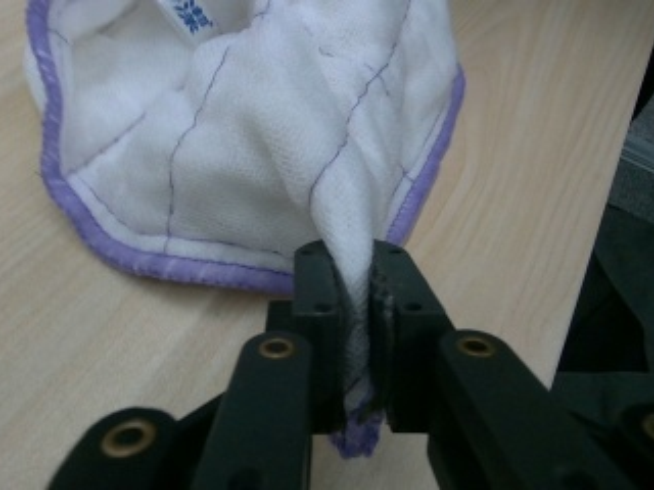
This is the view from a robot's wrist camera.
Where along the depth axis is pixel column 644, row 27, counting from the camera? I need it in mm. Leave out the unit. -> 224
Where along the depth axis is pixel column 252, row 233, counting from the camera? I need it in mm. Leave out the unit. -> 106
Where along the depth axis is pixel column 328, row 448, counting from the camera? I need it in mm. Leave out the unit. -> 90
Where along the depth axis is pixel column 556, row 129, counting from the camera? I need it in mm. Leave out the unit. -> 176
